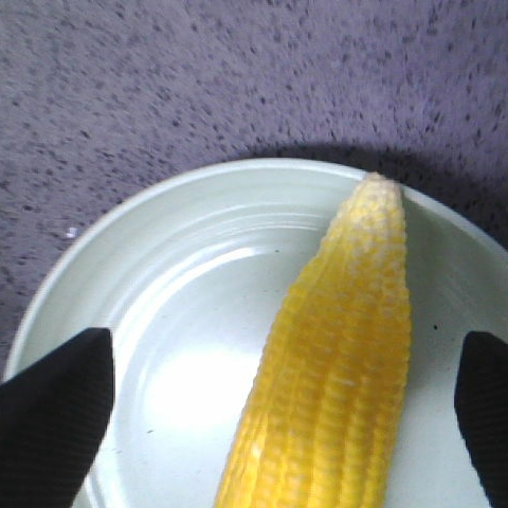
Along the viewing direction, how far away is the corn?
roughly 13.6 centimeters
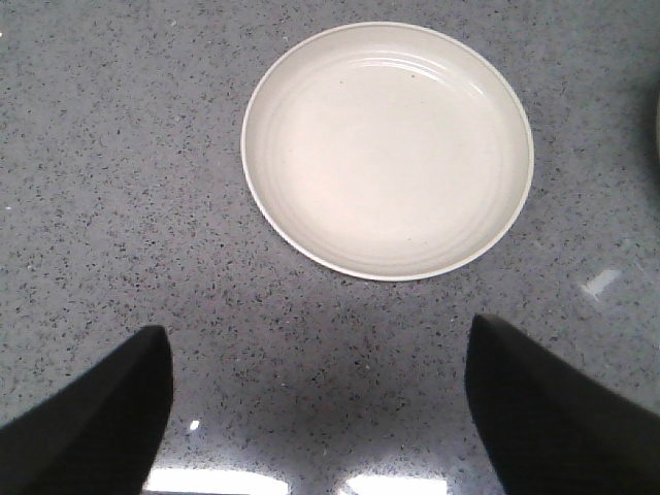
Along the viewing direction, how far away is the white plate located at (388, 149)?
roughly 36.4 centimeters
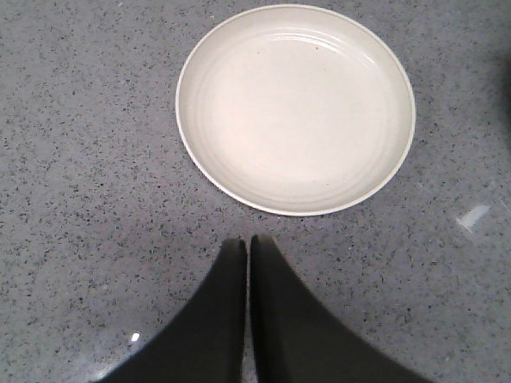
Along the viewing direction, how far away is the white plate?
roughly 37.1 centimeters
